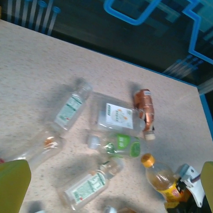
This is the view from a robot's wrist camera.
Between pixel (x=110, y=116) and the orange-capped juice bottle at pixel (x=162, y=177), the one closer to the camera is the orange-capped juice bottle at pixel (x=162, y=177).
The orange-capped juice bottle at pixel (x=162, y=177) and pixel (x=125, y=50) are 44.7 centimetres apart.
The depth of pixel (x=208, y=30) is 56.3 centimetres.
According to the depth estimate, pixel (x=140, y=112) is 55.5 centimetres from the camera.
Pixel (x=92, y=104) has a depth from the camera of 51.6 centimetres.
